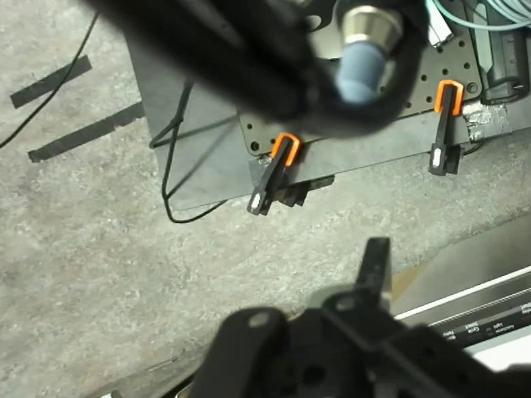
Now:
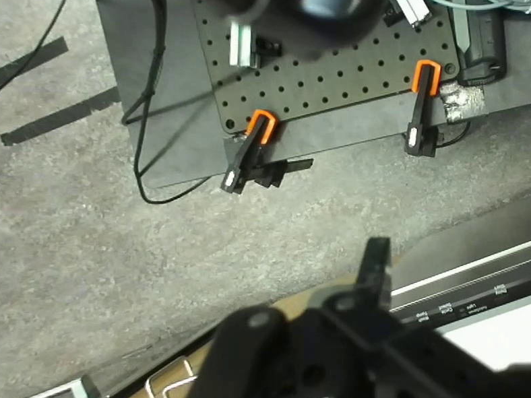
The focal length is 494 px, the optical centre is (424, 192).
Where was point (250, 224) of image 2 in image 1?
[271, 236]
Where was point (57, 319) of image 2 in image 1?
[85, 331]
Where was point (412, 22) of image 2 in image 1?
[434, 43]
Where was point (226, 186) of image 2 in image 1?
[252, 208]
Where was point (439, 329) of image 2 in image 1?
[466, 349]
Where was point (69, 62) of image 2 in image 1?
[92, 80]
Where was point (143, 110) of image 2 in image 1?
[171, 135]
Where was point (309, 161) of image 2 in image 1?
[331, 177]
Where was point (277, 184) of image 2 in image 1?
[300, 203]
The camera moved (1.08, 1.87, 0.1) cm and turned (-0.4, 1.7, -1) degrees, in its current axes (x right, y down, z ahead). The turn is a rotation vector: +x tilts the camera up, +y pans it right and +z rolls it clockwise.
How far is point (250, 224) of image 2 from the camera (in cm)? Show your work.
In image 1: (271, 236)
Lens distortion: small
With the camera's turn undone = (271, 236) rotated by (0.4, -1.7, 1) degrees = (254, 230)
Disparity in y = 230 - 224 = 6 px, too small to triangulate
Estimated depth ≈ 151.9 cm
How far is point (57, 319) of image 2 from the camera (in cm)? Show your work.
In image 1: (85, 331)
Lens distortion: small
With the camera's turn undone = (85, 331) rotated by (0.4, -1.7, 1) degrees = (61, 324)
Disparity in y = 324 - 319 = 5 px, too small to triangulate
Estimated depth ≈ 169.3 cm
